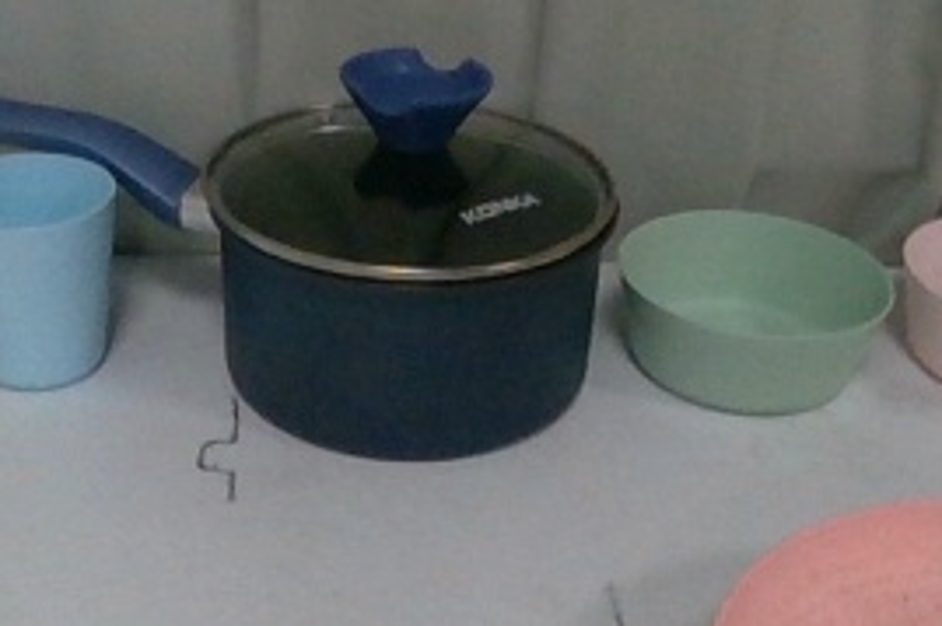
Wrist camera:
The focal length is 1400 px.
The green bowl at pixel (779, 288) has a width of 11.3 centimetres.
